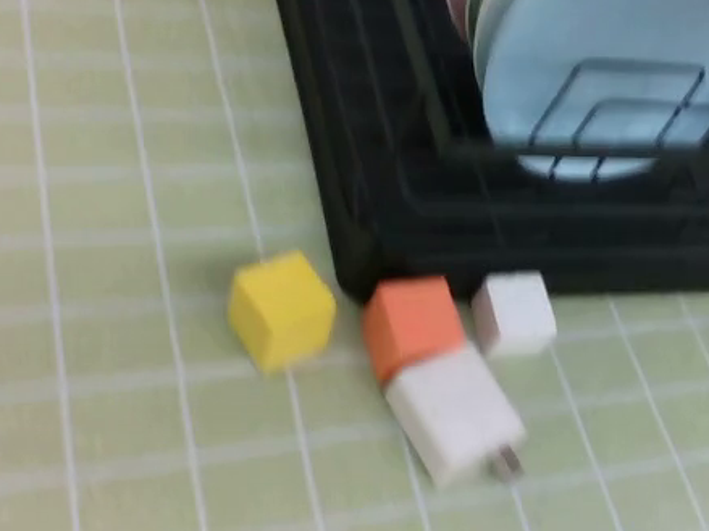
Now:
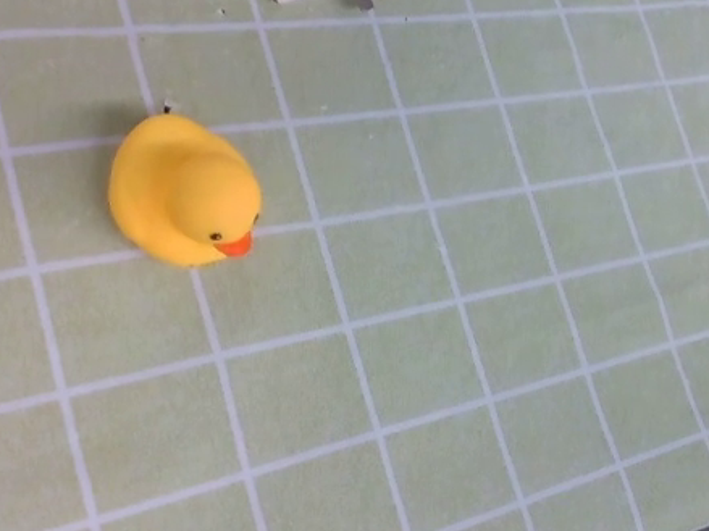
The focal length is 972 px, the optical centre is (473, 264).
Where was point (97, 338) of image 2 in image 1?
out of view
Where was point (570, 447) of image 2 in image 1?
out of view
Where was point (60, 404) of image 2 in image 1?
out of view
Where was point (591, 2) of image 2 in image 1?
[704, 449]
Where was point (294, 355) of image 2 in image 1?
out of view
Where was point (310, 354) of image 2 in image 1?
out of view
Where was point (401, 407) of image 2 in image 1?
out of view
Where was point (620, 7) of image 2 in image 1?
out of view
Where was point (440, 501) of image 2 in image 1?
out of view
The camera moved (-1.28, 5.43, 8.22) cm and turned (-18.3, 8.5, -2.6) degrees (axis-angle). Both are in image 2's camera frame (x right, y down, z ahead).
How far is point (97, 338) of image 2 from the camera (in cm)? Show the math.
Same point in image 1: out of view, so can't triangulate
Depth ≈ 31.0 cm
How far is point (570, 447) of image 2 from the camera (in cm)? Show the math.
Same point in image 1: out of view, so can't triangulate
Depth ≈ 38.1 cm
